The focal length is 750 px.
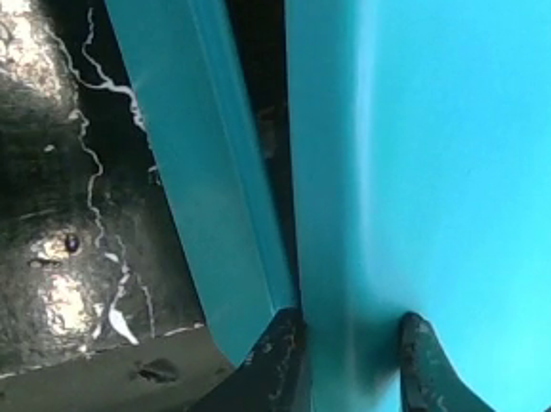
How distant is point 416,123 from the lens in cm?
12.7

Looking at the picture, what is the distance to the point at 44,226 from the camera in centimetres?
18.3

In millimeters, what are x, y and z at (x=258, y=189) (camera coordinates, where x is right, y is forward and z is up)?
(-3, 144, 3)

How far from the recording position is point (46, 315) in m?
0.189

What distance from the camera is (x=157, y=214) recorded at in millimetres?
196

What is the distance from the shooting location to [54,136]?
0.178m

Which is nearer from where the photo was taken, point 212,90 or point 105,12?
point 212,90

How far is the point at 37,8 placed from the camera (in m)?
0.169

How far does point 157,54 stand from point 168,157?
2.8 cm

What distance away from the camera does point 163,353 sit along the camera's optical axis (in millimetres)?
221

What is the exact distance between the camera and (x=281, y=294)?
0.496ft

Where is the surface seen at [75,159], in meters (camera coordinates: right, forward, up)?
(-0.046, 0.182, 0.011)

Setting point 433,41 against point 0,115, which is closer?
point 433,41

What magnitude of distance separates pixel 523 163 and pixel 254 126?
0.179 ft

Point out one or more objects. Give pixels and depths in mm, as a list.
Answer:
- tin wall [147,60]: 163 mm

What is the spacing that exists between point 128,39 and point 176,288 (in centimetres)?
7.0

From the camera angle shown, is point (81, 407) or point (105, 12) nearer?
point (105, 12)

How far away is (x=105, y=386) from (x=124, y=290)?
35 millimetres
